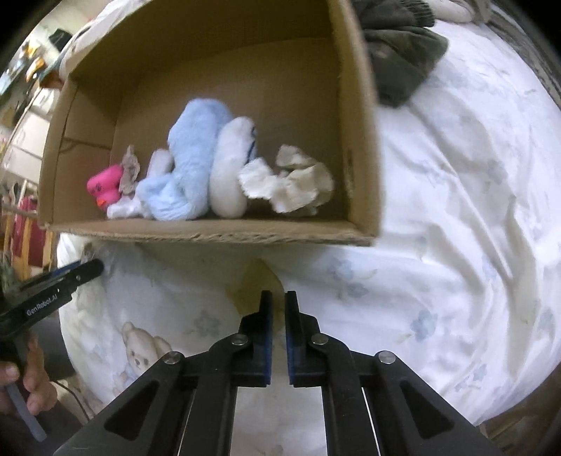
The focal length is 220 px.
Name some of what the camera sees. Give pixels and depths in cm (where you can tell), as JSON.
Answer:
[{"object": "dark green garment", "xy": [400, 56]}, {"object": "crumpled white cloth", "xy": [288, 182], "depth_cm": 10.3}, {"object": "duck", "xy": [105, 185], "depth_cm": 15.4}, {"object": "blue plush", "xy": [189, 168], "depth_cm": 10.7}, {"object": "box", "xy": [217, 236], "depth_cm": 6.3}]

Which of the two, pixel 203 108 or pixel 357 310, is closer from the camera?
pixel 203 108

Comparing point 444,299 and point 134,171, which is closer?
point 444,299

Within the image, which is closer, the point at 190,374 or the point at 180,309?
the point at 190,374

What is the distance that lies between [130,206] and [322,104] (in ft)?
0.605

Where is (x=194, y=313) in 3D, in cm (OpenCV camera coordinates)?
(-6.6, 5.5, 15.4)

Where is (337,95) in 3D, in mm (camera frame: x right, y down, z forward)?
(45, -112, 131)

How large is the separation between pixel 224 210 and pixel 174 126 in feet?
0.218

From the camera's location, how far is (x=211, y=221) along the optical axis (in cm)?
11.0

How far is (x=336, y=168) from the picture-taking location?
14.1 centimetres

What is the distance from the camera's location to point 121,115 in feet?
0.625

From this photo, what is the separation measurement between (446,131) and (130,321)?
1.142 ft

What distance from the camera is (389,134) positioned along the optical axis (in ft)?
0.480

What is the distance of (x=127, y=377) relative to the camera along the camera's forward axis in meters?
0.153

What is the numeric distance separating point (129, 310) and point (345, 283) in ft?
0.651

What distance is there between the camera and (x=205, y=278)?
6.11 inches

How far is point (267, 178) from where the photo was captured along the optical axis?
105mm

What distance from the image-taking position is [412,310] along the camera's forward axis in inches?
4.67
